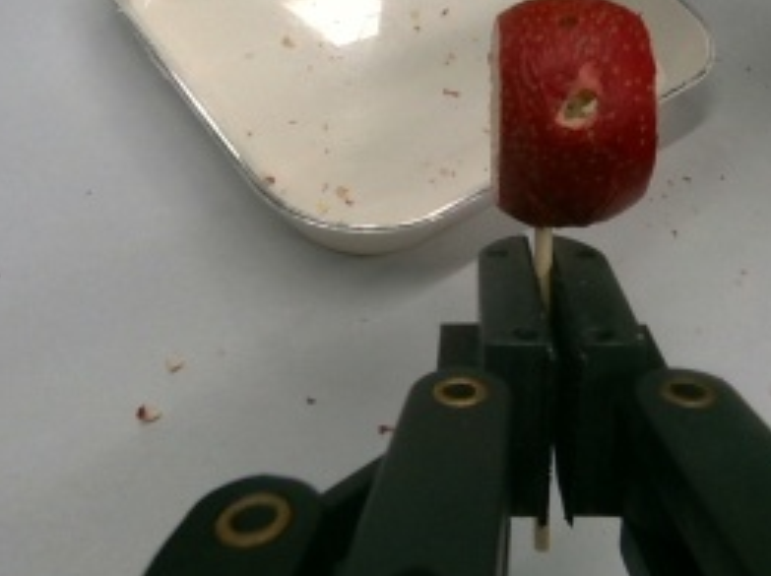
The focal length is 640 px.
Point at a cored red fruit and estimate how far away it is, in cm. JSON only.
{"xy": [571, 51], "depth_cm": 7.5}
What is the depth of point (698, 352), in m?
0.153
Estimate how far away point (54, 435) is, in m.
0.121
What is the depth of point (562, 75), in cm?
7.5
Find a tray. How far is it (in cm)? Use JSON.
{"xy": [311, 10], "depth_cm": 20.2}
